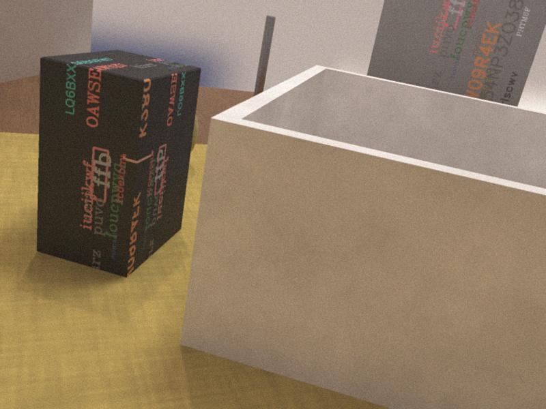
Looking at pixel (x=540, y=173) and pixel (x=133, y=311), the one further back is pixel (x=540, y=173).
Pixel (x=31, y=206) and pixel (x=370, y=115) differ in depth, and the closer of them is pixel (x=31, y=206).
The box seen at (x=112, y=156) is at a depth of 303 millimeters.
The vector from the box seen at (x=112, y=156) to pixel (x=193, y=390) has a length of 137 millimeters.
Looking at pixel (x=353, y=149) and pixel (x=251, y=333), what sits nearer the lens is pixel (x=353, y=149).
